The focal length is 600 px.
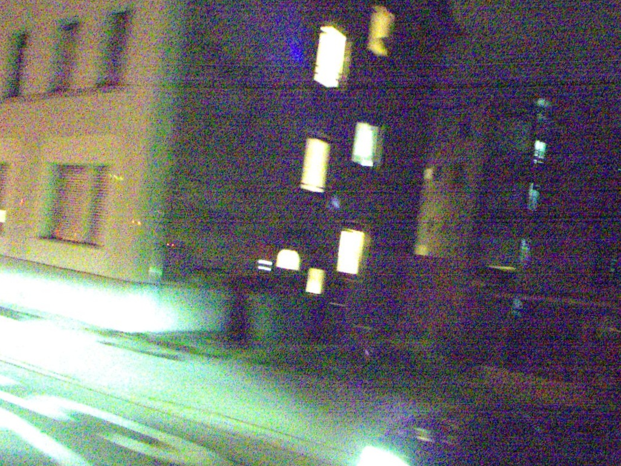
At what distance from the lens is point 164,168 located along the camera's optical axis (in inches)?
470

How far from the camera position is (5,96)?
15569 millimetres

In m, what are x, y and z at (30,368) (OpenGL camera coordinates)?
(-3.66, -1.71, -7.86)

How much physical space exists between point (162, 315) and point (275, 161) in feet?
14.9

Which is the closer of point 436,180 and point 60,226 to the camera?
point 60,226

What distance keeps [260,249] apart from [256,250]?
123 mm

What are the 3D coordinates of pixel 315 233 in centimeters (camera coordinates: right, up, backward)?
(15, -2, -1578)

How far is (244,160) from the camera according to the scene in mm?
13650

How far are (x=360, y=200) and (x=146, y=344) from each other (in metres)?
8.57

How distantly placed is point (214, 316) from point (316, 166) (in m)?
6.09

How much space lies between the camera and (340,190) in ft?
54.3

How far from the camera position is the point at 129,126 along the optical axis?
1210 cm

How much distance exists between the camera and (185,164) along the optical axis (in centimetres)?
1234

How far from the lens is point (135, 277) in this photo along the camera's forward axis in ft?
37.9

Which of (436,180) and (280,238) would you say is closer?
(280,238)

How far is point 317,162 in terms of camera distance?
17.2 metres

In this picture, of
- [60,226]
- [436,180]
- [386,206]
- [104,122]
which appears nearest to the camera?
[104,122]

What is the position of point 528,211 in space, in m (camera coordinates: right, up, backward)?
(11.76, 1.10, -31.81)

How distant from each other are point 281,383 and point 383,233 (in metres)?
10.9

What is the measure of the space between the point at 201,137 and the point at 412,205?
909cm

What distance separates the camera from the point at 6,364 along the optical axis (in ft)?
25.7

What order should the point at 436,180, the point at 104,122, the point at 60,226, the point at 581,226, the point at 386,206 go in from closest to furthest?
the point at 104,122, the point at 60,226, the point at 386,206, the point at 581,226, the point at 436,180

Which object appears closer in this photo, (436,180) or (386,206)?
(386,206)
